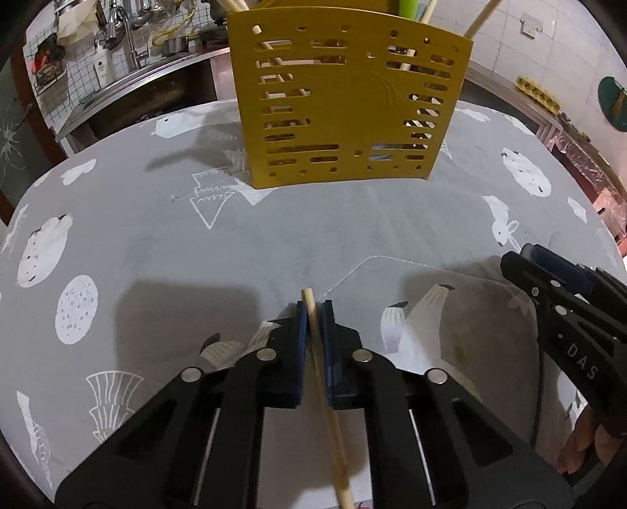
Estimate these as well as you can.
Identify the one closer to the camera: the surface at (427,178) or the surface at (388,260).
1) the surface at (427,178) 2) the surface at (388,260)
2
Tell me how far into the scene the surface at (361,91) sits, measured from the camera.
1) 189 mm 2) 123 mm 3) 80 mm 4) 290 mm
2
Please compare the surface at (266,411) and the surface at (236,283) and say which is nearer to the camera.
1) the surface at (266,411) 2) the surface at (236,283)
1
